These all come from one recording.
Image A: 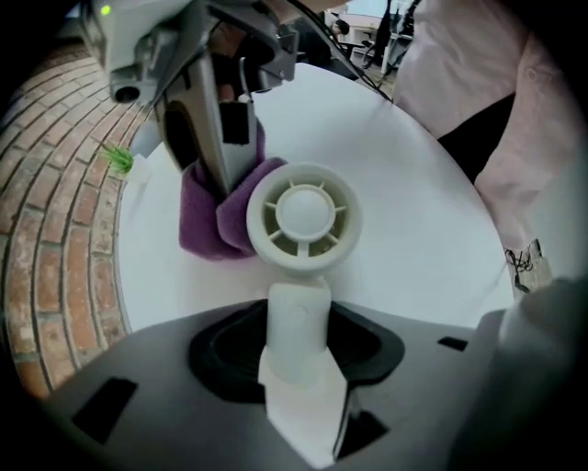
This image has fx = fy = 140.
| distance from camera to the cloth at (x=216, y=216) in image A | 8.4 centimeters |
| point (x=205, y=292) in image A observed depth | 12.7 centimeters |
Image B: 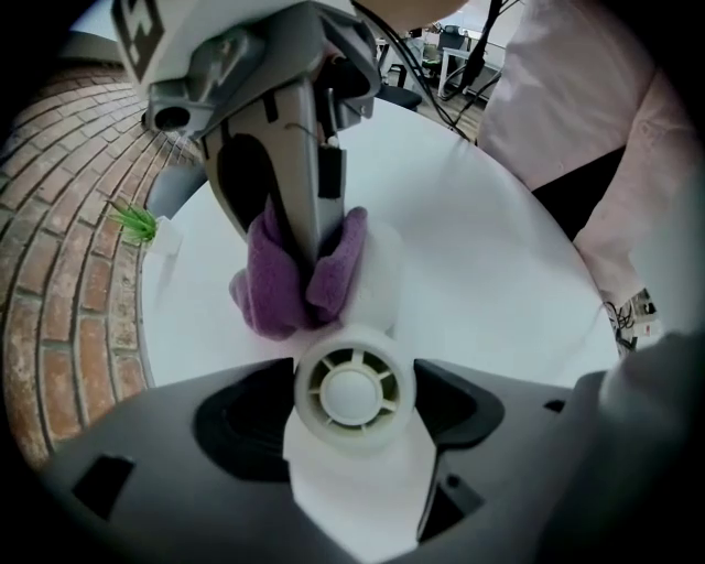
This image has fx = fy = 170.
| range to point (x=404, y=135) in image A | 12.9 centimeters |
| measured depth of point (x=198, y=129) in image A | 5.1 centimeters |
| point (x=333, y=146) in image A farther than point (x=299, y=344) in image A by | 6.3 centimeters |
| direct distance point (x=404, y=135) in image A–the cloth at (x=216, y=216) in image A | 23.3 centimeters |
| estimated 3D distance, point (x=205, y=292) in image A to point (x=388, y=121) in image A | 31.2 centimeters |
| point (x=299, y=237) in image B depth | 7.9 centimeters |
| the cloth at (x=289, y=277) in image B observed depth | 8.4 centimeters |
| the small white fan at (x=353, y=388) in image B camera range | 8.1 centimeters |
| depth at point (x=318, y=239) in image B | 7.7 centimeters |
